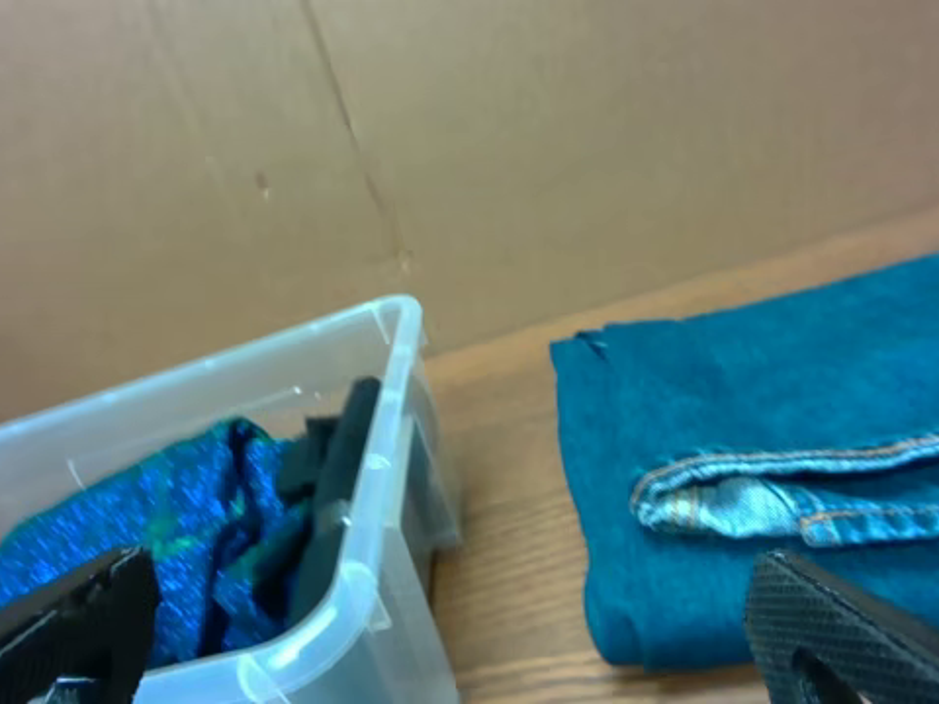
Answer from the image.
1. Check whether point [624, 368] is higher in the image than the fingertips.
Yes.
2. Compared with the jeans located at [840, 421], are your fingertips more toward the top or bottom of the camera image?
Bottom.
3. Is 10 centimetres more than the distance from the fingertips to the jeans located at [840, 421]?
No.
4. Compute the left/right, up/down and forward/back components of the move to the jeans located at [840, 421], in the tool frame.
Right by 18.3 centimetres, down by 8.3 centimetres, forward by 18.6 centimetres.
